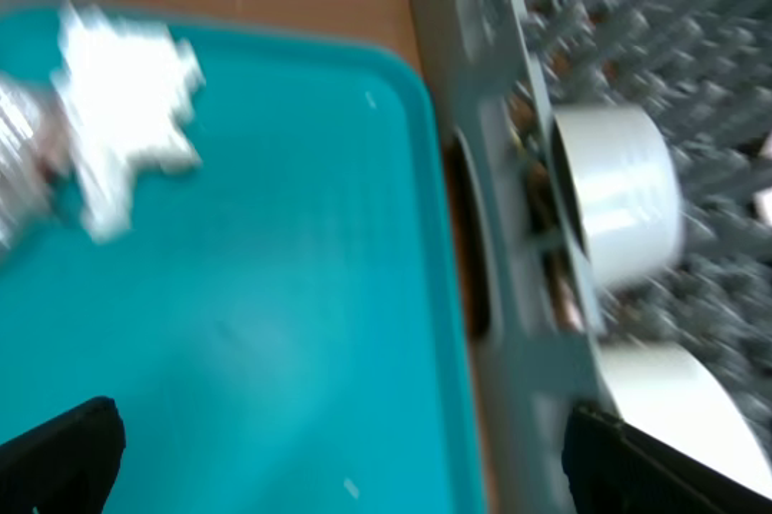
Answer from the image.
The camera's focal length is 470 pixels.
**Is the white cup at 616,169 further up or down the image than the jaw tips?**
Up

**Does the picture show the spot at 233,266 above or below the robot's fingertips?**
Above

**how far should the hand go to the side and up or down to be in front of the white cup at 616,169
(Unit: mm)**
139 mm right, then 9 mm up

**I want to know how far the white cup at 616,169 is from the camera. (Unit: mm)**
Approximately 237 mm

